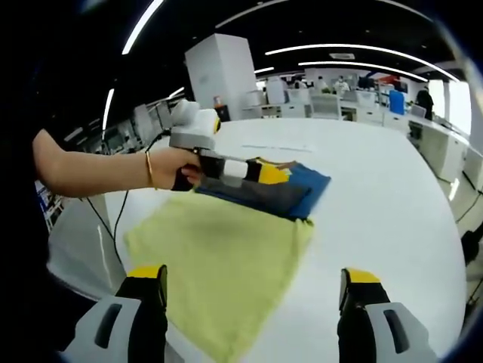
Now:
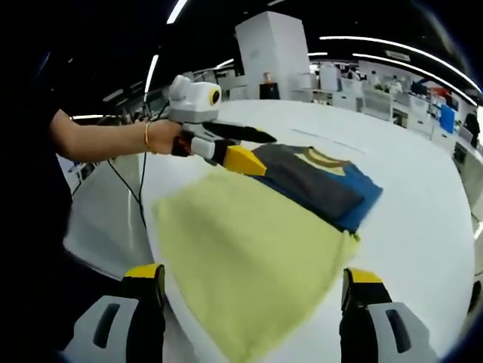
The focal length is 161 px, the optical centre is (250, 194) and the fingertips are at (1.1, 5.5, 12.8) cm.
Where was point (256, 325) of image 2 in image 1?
[231, 322]
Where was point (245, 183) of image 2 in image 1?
[200, 200]
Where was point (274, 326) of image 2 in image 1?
[249, 319]
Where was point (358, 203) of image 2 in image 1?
[306, 194]
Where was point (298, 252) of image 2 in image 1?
[255, 247]
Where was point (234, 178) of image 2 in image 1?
[190, 198]
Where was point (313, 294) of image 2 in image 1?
[278, 282]
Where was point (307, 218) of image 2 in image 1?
[260, 218]
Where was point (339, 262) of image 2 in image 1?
[297, 248]
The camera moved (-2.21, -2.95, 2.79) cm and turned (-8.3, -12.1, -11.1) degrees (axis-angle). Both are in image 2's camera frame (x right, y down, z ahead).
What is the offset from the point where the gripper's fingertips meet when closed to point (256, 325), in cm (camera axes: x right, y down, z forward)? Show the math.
Same point in image 1: (231, 322)
Lens distortion: too large to triangulate
Depth by eye: about 13.9 cm
Right of the camera: about 0.7 cm
Down from the camera: about 15.1 cm
From the fingertips = (right, down, depth) - fingertips = (0.7, 15.1, 13.9) - (1.1, 5.5, 12.8) = (-0.4, 9.6, 1.1) cm
Between the fingers? no
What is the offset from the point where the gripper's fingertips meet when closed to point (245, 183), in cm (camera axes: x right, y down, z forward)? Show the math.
Same point in image 1: (200, 200)
Lens distortion: small
Without the rotation = (200, 200) rotated by (8.3, 12.1, 11.1) degrees = (237, 171)
Parallax in y = 171 - 183 = -12 px
Pixels from centre = 171 - 194 = -23 px
Depth = (focal length * move down - pixels from centre * move ahead) / parallax = (161 * (-2.95) - (-23) * 2.79) / (-12) = (-474.95 - (-64.17)) / (-12) = -410.78 / (-12) = 34.2 cm
Right of the camera = (x - centre x) * depth / focal length = (245 - 250) * 34.2 / 161 = -1.1 cm
Down from the camera = (y - centre y) * depth / focal length = (183 - 194) * 34.2 / 161 = -2.3 cm
From the fingertips = (right, down, depth) - fingertips = (-1.1, -2.3, 34.2) - (1.1, 5.5, 12.8) = (-2.2, -7.8, 21.4) cm
Between the fingers? no
